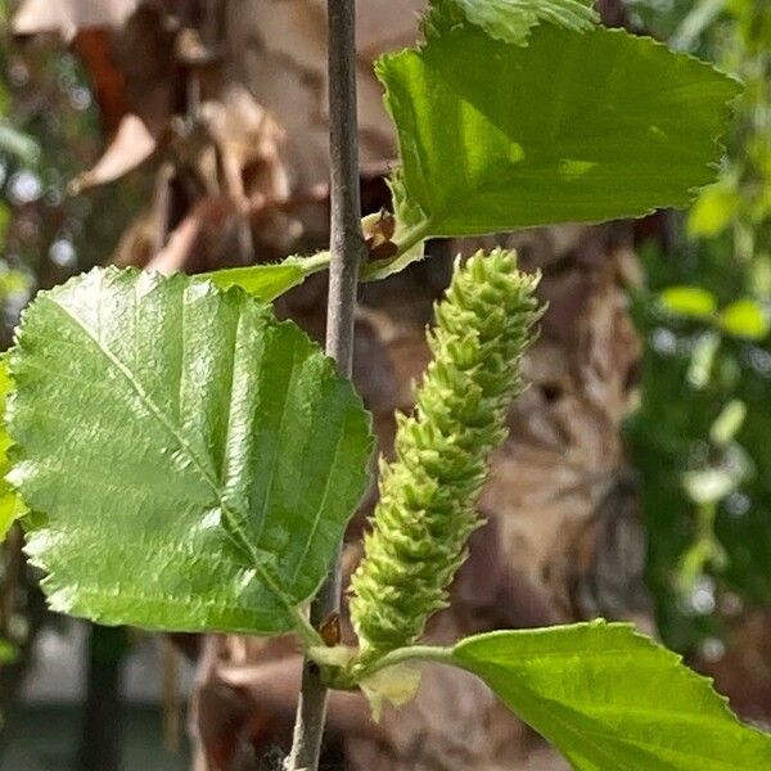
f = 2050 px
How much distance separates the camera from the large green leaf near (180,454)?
Close to 15.4 cm.
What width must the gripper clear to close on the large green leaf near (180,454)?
roughly 2.7 cm
